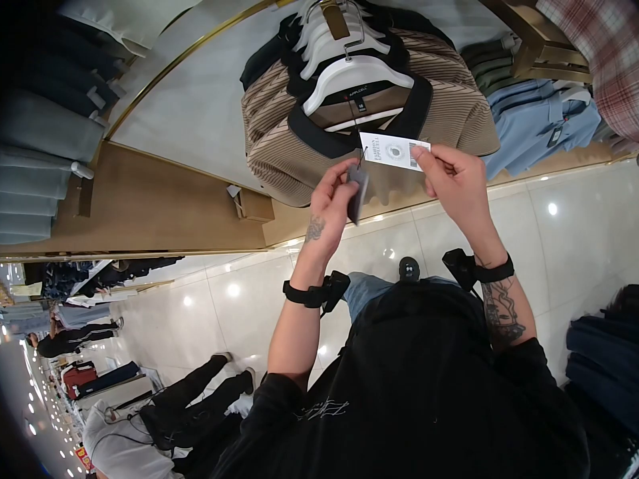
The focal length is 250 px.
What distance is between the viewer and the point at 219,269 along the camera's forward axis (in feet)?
5.922

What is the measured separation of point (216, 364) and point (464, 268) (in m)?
2.007

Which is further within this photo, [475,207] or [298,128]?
[298,128]

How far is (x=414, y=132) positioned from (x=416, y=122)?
23 millimetres

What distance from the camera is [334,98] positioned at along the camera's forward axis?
0.328 m

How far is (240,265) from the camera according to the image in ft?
5.679

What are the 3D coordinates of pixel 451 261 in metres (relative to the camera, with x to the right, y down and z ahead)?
(0.188, 0.031, 0.315)

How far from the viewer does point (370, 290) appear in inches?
26.95

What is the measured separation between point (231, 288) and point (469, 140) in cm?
178.7

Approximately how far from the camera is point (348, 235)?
150.6 cm

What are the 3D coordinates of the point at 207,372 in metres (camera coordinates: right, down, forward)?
(-0.910, 1.010, 1.565)

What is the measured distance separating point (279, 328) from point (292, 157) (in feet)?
1.010

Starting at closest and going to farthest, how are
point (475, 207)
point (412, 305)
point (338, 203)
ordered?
1. point (475, 207)
2. point (338, 203)
3. point (412, 305)

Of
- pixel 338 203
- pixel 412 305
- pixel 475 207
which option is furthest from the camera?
pixel 412 305

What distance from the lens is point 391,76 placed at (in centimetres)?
25.4

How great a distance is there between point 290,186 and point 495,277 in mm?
460

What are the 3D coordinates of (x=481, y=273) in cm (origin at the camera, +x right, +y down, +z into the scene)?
(22.1, 4.6, 28.0)

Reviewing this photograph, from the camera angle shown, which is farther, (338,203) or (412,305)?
(412,305)

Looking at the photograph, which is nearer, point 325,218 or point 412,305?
point 325,218

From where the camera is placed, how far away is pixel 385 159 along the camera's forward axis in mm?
319

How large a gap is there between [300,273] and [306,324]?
8.2cm

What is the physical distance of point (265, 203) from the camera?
1494mm

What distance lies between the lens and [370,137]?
30.7 cm
